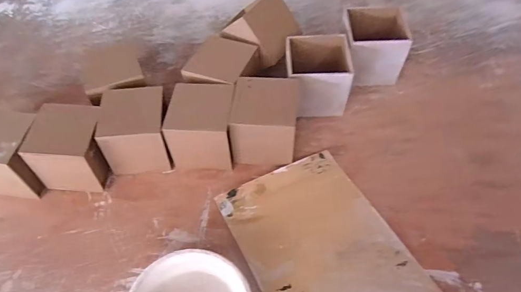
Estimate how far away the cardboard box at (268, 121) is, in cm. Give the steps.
Endpoints: (263, 77), (263, 165)
True size ≈ 15.7 cm
Size in the image = 165 − 77 = 88 px
Focal length ≈ 350 px
Depth = focal length × true size / size in the image = 350 × 15.7 / 88 = 62.4 cm
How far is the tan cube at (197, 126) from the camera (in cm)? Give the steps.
Endpoints: (197, 83), (197, 169)
True size ≈ 15.4 cm
Size in the image = 169 − 83 = 86 px
Depth = focal length × true size / size in the image = 350 × 15.4 / 86 = 62.7 cm
